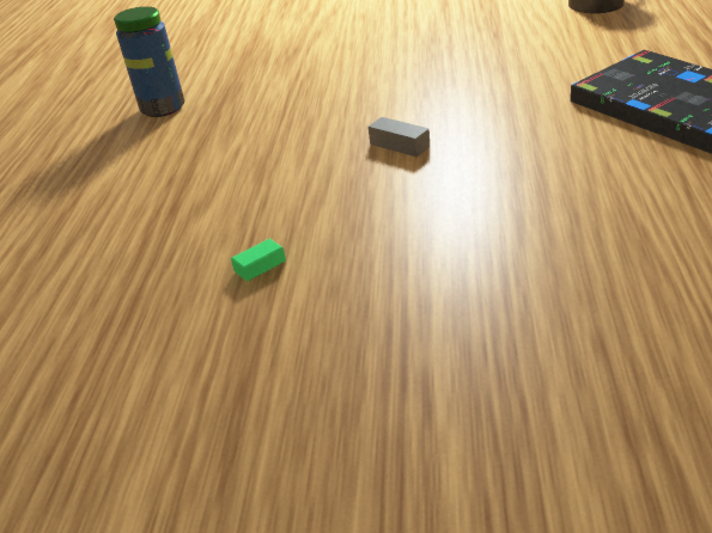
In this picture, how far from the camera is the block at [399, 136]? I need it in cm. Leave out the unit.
95.1

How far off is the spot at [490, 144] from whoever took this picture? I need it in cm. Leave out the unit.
95.5

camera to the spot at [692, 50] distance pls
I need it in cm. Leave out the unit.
110.2

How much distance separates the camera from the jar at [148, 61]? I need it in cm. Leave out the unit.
107.0

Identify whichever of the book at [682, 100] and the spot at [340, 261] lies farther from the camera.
book at [682, 100]

